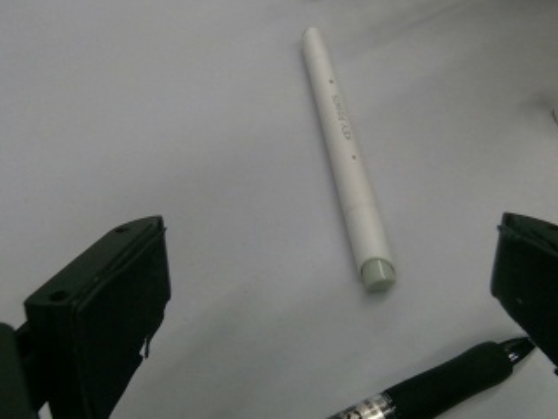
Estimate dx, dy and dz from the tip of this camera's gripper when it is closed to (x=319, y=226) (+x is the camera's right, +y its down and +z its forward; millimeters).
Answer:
(2, -1, 32)

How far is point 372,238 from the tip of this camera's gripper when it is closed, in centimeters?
2.5

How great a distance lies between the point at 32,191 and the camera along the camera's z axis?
154 mm

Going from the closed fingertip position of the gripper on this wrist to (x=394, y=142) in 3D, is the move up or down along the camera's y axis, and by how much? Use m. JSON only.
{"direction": "up", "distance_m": 0.038}

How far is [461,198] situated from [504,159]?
0.03 m

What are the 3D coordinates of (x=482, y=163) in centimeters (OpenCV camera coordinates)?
(9.0, -2.0, 16.4)

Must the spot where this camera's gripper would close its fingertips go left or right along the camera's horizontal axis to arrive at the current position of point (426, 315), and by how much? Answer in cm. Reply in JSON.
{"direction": "right", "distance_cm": 3.6}

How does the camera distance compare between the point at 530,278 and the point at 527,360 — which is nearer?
the point at 530,278

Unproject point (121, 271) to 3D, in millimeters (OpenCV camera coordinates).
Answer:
(-29, 11, 70)

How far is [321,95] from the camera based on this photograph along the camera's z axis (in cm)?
17.3

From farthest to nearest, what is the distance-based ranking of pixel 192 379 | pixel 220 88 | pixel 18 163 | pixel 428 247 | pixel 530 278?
pixel 220 88 → pixel 18 163 → pixel 428 247 → pixel 192 379 → pixel 530 278

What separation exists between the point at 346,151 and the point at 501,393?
3.85 inches

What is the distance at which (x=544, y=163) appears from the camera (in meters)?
0.16

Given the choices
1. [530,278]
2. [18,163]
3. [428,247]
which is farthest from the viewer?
[18,163]

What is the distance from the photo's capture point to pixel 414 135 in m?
0.17

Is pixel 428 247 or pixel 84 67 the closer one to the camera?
pixel 428 247

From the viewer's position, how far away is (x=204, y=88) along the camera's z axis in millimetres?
190

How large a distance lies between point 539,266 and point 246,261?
3.55 inches

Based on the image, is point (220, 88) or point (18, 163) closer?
point (18, 163)

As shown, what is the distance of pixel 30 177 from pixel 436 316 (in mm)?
166

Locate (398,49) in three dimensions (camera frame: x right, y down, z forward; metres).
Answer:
(0.068, -0.090, 0.211)

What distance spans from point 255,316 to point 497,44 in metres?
0.21

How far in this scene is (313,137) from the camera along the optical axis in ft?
0.56

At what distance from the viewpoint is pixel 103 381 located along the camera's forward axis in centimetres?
6.5

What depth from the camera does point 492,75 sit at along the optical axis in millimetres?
199

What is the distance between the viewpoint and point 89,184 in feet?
0.51
